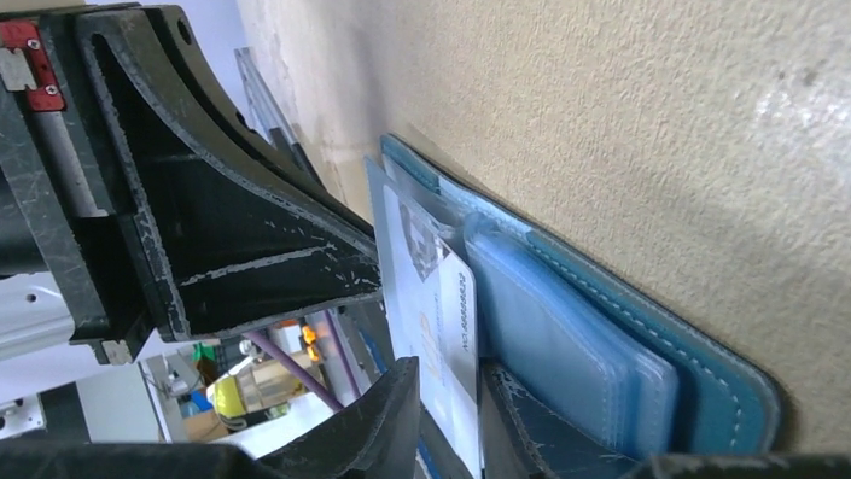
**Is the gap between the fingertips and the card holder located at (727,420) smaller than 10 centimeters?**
Yes.

